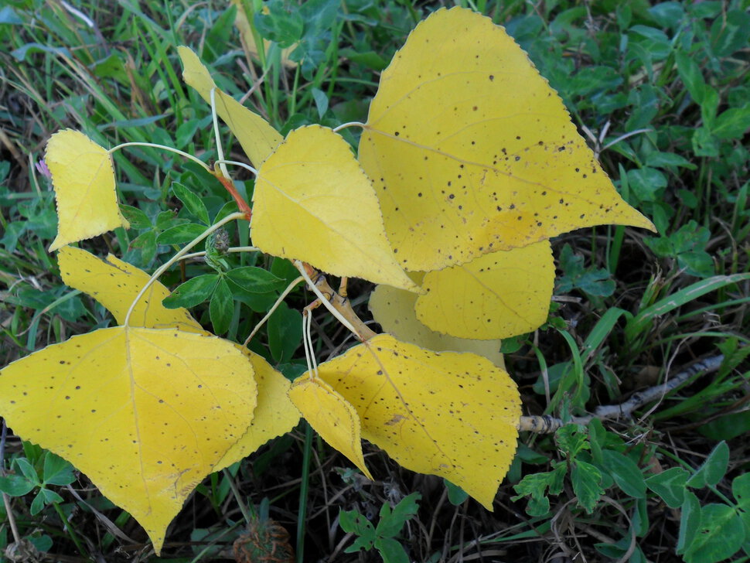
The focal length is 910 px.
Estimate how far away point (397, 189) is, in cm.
28.4
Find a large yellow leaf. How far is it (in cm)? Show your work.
Location: (477, 149)
Edge pixels: (396, 54), (553, 235)
Span in pixels = √((553 − 396)² + (235 − 54)²) = 240 px
True span ≈ 7.2 cm
Distance from the camera = focal length × true span / span in pixels = 910 × 7.2 / 240 = 27.3 cm
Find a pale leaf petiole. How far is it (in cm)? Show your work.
Location: (165, 148)
Edge pixels: (108, 149), (210, 167)
Span in pixels = √((210 − 108)² + (167 − 149)²) = 104 px
True span ≈ 3.3 cm
Distance from the camera = focal length × true span / span in pixels = 910 × 3.3 / 104 = 28.9 cm
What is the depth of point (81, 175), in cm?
28.4
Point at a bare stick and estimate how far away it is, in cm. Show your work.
Location: (625, 407)
Edge pixels: (521, 430), (722, 360)
Span in pixels = √((722 − 521)² + (430 − 360)²) = 213 px
True span ≈ 8.7 cm
Distance from the camera = focal length × true span / span in pixels = 910 × 8.7 / 213 = 37.2 cm
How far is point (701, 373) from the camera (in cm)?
36.8
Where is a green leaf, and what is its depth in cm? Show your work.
Location: (284, 332)
Edge pixels: (281, 363), (286, 304)
Span in pixels = √((286 − 281)² + (363 − 304)²) = 59 px
True span ≈ 2.3 cm
Distance from the camera = focal length × true span / span in pixels = 910 × 2.3 / 59 = 35.5 cm
